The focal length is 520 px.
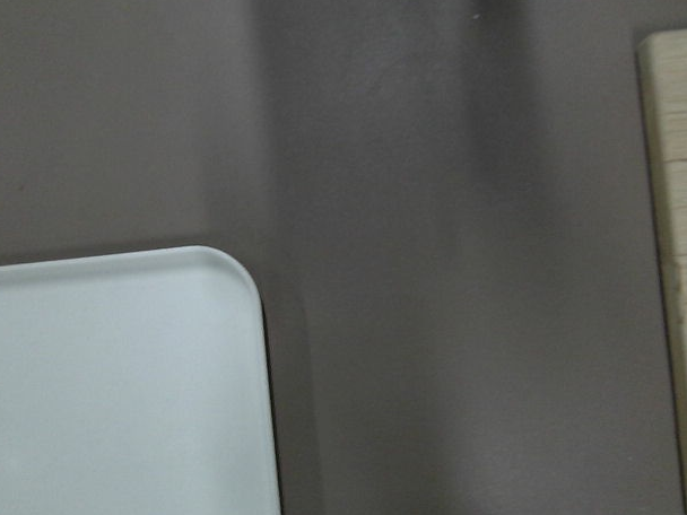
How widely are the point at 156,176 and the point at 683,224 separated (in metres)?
0.268

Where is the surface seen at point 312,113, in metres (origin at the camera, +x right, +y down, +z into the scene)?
(-0.017, -0.077, 0.278)

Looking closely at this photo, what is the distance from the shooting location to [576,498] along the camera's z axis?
0.830 ft

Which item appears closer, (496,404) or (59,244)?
(496,404)

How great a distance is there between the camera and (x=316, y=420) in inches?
10.71

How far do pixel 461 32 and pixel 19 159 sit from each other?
0.841ft

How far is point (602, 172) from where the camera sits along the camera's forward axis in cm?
25.7

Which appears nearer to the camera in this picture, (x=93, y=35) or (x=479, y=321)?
(x=479, y=321)

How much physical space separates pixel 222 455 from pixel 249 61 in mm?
212

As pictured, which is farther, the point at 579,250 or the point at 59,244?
the point at 59,244

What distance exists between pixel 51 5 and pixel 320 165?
7.34 inches

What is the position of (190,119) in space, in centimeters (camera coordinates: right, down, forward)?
(-8.4, -7.6, 28.7)

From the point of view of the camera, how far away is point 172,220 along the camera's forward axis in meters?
0.287

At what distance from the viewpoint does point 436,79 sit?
0.270 meters

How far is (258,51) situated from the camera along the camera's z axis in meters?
0.283

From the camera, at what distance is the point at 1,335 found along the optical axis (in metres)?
0.296

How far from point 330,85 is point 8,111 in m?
0.189

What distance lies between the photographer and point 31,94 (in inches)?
11.85

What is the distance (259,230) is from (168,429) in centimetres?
11.7

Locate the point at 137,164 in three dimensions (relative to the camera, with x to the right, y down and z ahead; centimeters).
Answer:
(-11.4, -5.2, 29.0)

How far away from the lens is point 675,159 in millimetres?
245
